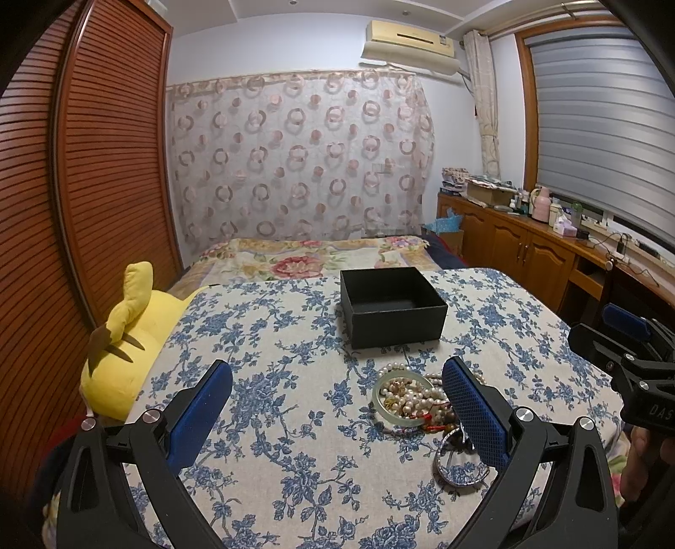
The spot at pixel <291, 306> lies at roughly 42.8 cm from the camera.
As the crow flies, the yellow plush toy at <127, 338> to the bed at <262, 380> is 43.3 cm.
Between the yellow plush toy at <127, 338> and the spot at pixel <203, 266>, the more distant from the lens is the spot at pixel <203, 266>.
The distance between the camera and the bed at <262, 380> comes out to 28.2 cm.
